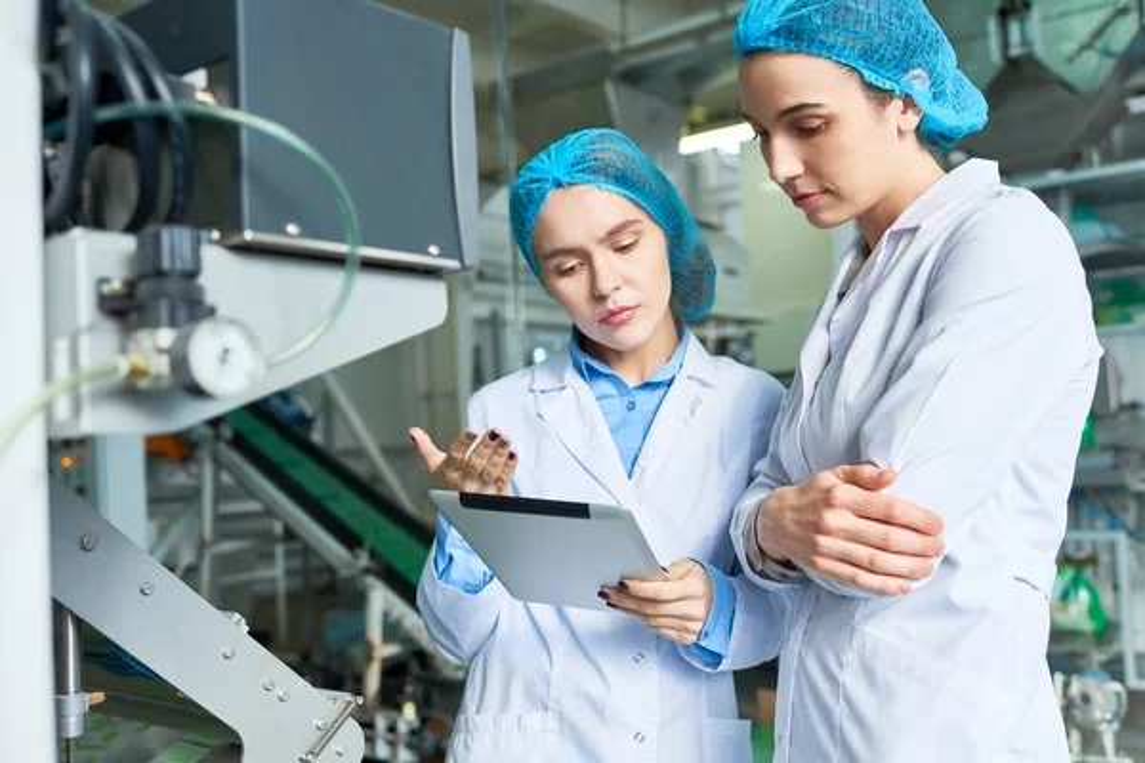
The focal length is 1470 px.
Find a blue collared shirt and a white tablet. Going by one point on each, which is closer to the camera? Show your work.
Blue collared shirt: at (628, 449), depth: about 159.3 cm
White tablet: at (552, 546), depth: about 133.4 cm
Depths: 133.4 < 159.3
Closer: white tablet
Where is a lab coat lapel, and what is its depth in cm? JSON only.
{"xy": [821, 336], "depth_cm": 139.3}
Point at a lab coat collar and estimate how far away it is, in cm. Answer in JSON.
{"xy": [594, 428], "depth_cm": 156.8}
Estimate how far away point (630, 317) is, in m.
1.537
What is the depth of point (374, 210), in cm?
114.7
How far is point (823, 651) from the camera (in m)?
1.315
